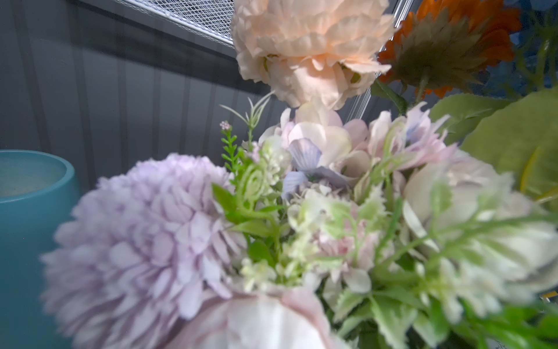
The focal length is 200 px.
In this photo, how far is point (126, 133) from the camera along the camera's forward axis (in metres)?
0.415

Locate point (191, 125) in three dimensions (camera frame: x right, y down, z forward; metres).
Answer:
(-0.215, -0.111, 0.474)

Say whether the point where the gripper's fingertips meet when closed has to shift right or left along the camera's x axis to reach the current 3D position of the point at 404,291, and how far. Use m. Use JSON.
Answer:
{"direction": "right", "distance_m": 0.038}

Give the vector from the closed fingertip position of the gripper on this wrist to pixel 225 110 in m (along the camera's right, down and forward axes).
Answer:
(-0.137, -0.204, 0.407)

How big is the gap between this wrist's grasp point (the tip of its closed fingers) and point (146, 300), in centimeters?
5.7

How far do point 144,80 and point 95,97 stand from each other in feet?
0.286

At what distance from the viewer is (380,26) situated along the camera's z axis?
0.329 ft

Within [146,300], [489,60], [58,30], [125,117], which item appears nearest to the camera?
[146,300]

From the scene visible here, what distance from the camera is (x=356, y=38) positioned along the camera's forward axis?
0.100 metres

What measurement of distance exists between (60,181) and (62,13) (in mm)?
317

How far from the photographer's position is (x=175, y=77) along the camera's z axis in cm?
41.2

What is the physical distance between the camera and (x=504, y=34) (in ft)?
0.501

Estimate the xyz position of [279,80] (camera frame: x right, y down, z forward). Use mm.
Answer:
(0, -52, 117)

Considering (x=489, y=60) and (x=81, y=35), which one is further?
(x=81, y=35)

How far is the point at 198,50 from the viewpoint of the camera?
410mm

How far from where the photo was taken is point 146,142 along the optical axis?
44.2cm

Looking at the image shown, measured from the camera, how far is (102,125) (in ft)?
1.269

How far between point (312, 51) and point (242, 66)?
0.047m

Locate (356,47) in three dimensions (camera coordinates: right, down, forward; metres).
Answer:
(0.039, -0.061, 0.101)

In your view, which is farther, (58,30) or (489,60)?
(58,30)

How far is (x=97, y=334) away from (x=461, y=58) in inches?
10.83

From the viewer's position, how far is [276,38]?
0.337 ft

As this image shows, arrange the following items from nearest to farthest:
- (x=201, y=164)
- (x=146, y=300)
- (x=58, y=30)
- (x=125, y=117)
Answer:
1. (x=146, y=300)
2. (x=201, y=164)
3. (x=58, y=30)
4. (x=125, y=117)

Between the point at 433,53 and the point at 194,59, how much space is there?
1.364 ft

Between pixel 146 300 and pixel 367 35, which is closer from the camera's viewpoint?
pixel 146 300

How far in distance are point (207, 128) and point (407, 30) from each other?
43.7 cm

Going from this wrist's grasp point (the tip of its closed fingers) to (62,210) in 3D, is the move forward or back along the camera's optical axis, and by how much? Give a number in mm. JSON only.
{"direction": "forward", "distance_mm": 63}
